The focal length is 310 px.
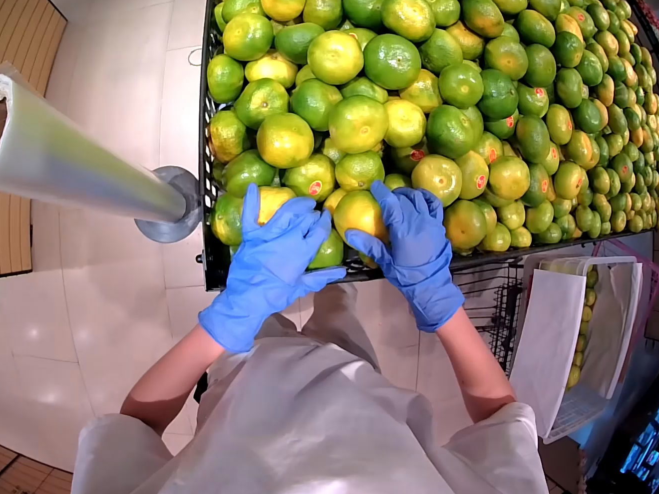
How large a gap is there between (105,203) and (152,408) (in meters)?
0.243

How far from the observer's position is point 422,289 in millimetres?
304

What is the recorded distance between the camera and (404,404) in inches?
13.87

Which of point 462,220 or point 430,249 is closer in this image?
point 430,249

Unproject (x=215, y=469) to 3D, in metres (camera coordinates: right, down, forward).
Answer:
(-0.076, 0.160, 0.165)

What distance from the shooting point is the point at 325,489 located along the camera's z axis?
0.528 feet

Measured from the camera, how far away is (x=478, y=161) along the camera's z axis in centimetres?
36.3

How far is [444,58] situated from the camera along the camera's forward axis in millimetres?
310

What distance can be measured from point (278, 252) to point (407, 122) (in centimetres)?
20.8

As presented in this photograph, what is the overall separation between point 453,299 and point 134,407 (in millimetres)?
384

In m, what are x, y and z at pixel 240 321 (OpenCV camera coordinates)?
(-0.089, 0.075, 0.295)

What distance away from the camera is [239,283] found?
30.5 centimetres

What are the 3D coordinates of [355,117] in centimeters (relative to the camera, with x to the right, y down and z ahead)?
(3.0, -13.4, 29.7)

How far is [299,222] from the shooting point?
30.8 centimetres

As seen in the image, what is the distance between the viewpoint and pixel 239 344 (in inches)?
11.96

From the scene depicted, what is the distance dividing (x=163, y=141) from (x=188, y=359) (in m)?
1.249

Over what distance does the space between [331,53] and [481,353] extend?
1.208 ft

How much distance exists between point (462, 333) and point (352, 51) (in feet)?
1.079

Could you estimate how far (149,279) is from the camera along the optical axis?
121.0 centimetres

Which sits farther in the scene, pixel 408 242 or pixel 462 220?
pixel 462 220
